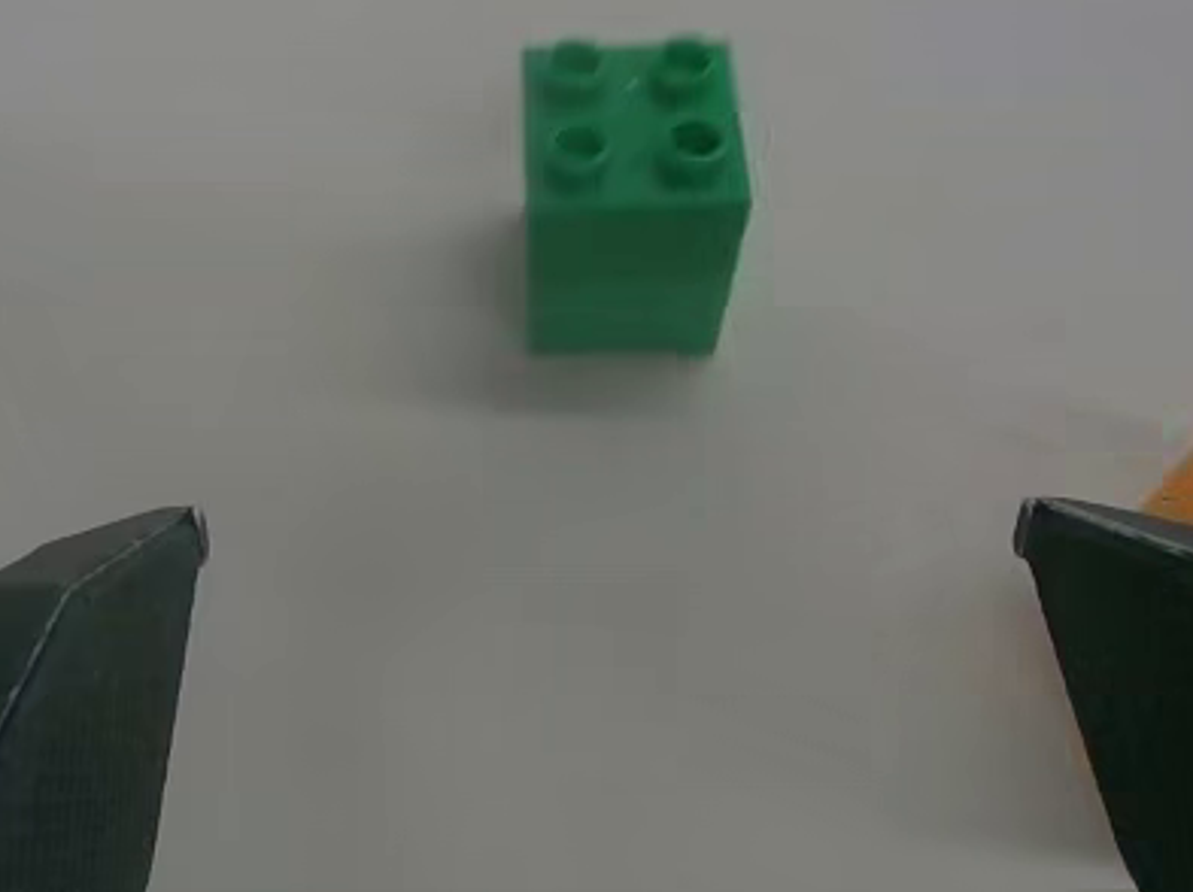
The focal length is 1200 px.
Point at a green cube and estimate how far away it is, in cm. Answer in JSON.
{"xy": [635, 192], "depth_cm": 15.4}
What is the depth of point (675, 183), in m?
0.153
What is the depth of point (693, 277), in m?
0.165
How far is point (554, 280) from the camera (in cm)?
16.5
